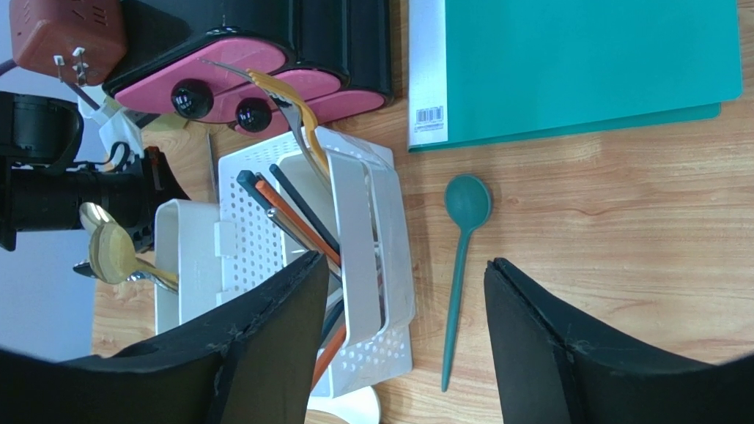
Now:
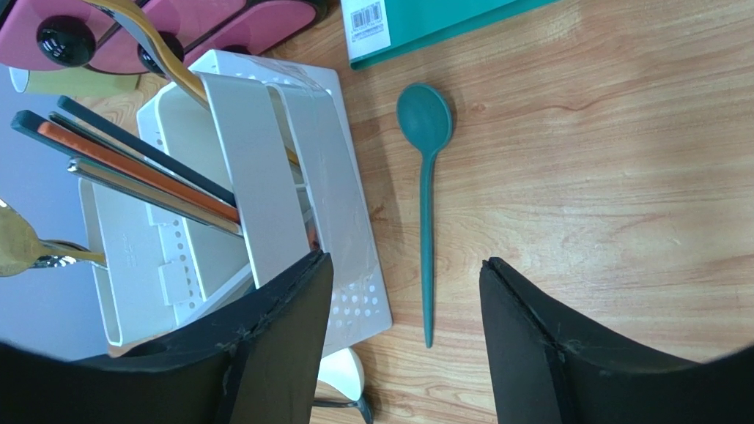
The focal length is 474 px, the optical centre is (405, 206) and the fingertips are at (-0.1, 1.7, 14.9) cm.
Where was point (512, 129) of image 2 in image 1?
[538, 221]
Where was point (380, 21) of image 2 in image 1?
[441, 121]
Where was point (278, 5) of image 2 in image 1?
[358, 94]
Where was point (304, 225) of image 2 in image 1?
[377, 278]
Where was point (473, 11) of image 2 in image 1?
[519, 129]
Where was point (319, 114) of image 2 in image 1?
[389, 187]
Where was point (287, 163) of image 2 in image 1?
[370, 227]
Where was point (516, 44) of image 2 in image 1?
[549, 158]
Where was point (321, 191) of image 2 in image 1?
[388, 250]
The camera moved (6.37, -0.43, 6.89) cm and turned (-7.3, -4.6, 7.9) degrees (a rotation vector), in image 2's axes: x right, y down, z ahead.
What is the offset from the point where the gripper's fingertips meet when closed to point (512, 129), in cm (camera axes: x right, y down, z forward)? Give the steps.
Same point in image 1: (538, 221)
Lens distortion: small
With the camera's turn undone = (538, 221) rotated by (7.3, 4.6, -7.9) degrees = (578, 138)
Shift in x = 578 - 512 = 66 px
Pixels from centre = 578 - 405 = 173 px
Depth = (focal length * move right - pixels from centre * move ahead) / shift = (474 * 6.37 - 173 * 6.89) / 66 = (3019.38 - 1191.97) / 66 = 1827.41 / 66 = 27.7 cm
Right of the camera = (x - centre x) * depth / focal length = (512 - 405) * 27.7 / 474 = 6.3 cm
Down from the camera = (y - centre y) * depth / focal length = (129 - 206) * 27.7 / 474 = -4.5 cm
Offset = (right, down, depth) - fingertips = (6.3, -4.5, 27.7) - (-0.1, 1.7, 14.9) = (6.4, -6.2, 12.8) cm
Would closing now pinch that exact spot? no
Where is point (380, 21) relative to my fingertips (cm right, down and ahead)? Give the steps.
Same point in image 1: (441, 121)
Lens distortion: small
With the camera's turn undone = (441, 121) rotated by (7.3, 4.6, -7.9) degrees = (464, 49)
Shift in x = 464 - 380 = 84 px
Pixels from centre = 464 - 405 = 59 px
Depth = (focal length * move right - pixels from centre * move ahead) / shift = (474 * 6.37 - 59 * 6.89) / 84 = (3019.38 - 406.51) / 84 = 2612.87 / 84 = 31.1 cm
Right of the camera = (x - centre x) * depth / focal length = (380 - 405) * 31.1 / 474 = -1.6 cm
Down from the camera = (y - centre y) * depth / focal length = (21 - 206) * 31.1 / 474 = -12.1 cm
Offset = (right, down, depth) - fingertips = (-1.6, -12.1, 31.1) - (-0.1, 1.7, 14.9) = (-1.5, -13.8, 16.2) cm
Would closing now pinch that exact spot? no
